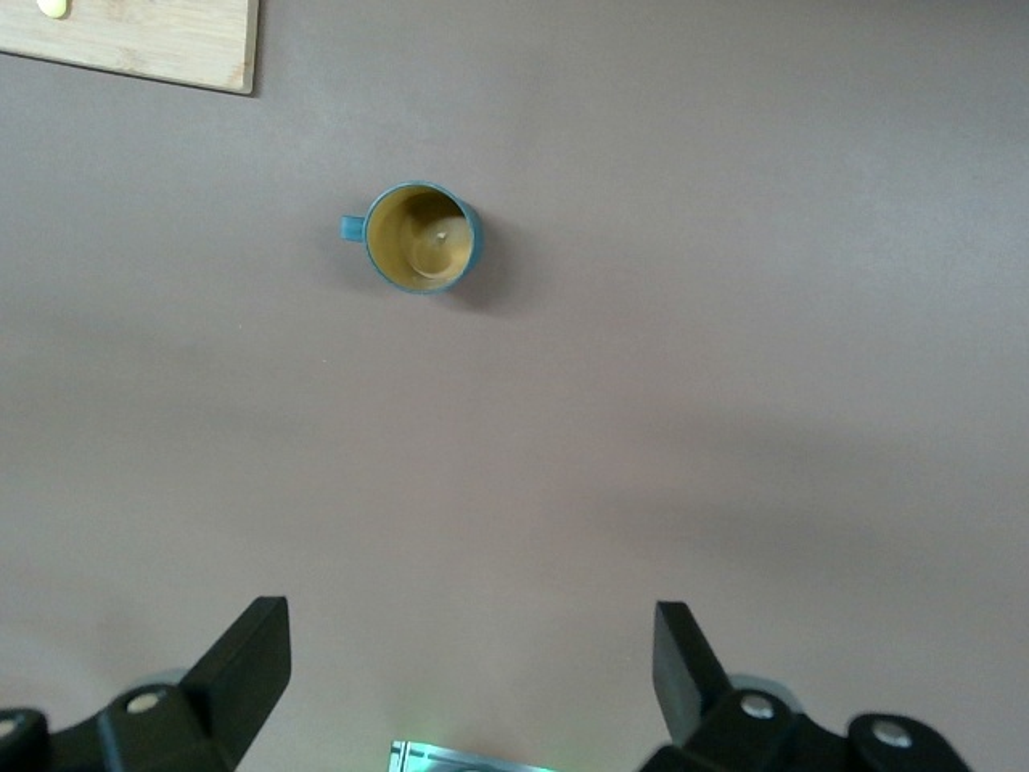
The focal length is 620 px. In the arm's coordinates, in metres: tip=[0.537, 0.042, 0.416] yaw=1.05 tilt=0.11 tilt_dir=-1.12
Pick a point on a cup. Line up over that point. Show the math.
Cup: at (420, 234)
Where the gripper would land: (531, 358)
Offset right in the image ≈ -0.097 m
Offset up in the image ≈ 0.113 m
Image right, in the arm's axes = (cos(yaw), sin(yaw)) = (cos(1.05), sin(1.05)) = (0.498, 0.867)
Image up, in the arm's axes = (-sin(yaw), cos(yaw)) = (-0.867, 0.498)
Move = offset right × image right + offset up × image up = -0.097 × (0.498, 0.867) + 0.113 × (-0.867, 0.498) = (-0.146, -0.028) m
New position = tip + move = (0.537, 0.042) + (-0.146, -0.028) = (0.391, 0.014) m
Distance to move = √((-0.146)² + (-0.028)²) = 0.149 m
Lined up before the move (within 0.02 m)? 0.149 ≥ 0.02, so no
